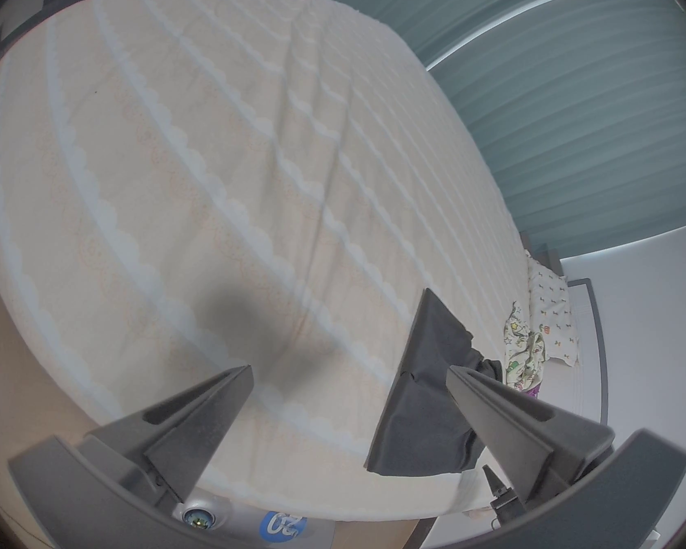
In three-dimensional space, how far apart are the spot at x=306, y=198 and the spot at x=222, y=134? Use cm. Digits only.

9.5

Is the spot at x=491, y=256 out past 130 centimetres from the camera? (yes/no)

no

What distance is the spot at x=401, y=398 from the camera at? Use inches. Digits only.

7.9

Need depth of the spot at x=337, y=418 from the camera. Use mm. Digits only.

165

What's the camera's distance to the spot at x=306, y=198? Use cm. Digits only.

18.8

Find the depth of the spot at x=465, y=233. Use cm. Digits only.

43.6

